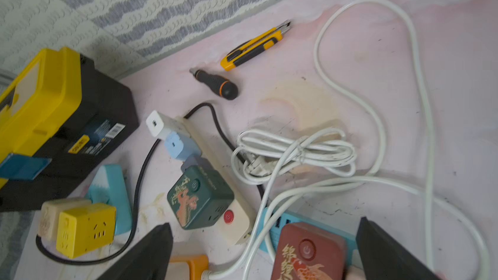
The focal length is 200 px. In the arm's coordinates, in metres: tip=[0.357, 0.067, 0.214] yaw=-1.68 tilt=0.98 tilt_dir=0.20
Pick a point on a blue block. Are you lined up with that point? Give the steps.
Blue block: at (181, 145)
Going straight down, the gripper lands at: (310, 230)
Gap right in the image: about -0.191 m
Gap up in the image: about 0.104 m
Image right, in the arm's axes = (cos(yaw), sin(yaw)) = (cos(-1.68), sin(-1.68)) = (-0.109, -0.994)
Image up, in the arm's axes = (-sin(yaw), cos(yaw)) = (0.994, -0.109)
Move = gap right * image right + gap up * image up = -0.191 * (-0.109, -0.994) + 0.104 * (0.994, -0.109) = (0.124, 0.179) m
New position = tip + move = (0.357, 0.067) + (0.124, 0.179) = (0.481, 0.246) m
Distance to move = sqrt(0.124^2 + 0.179^2) = 0.218 m
Lined up (within 0.02 m)? 0.218 >= 0.02, so no
